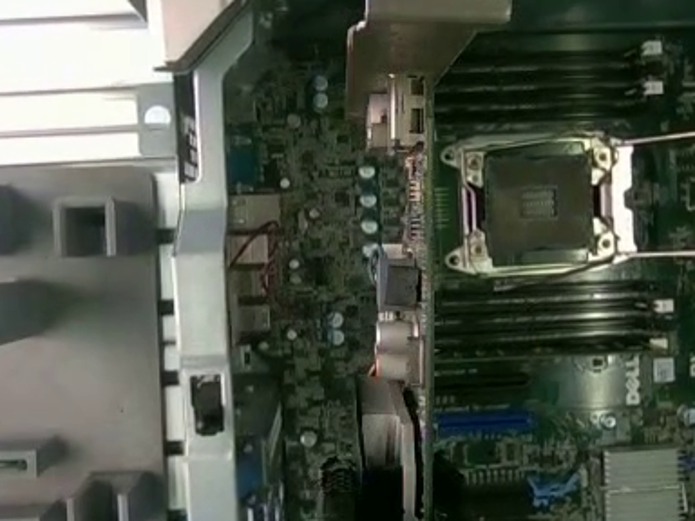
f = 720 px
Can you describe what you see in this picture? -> I'm looking into an open computer, with a green circuit board holding a CPU socket and several slots on the right, a board standing edge-on in the middle, and grey and silver case parts on the left.
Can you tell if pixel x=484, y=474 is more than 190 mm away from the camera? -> Yes
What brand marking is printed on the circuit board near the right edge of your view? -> A white DELL logo
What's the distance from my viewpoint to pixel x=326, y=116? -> 381 mm
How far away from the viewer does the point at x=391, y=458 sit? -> 139 mm
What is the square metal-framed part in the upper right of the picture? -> A CPU socket
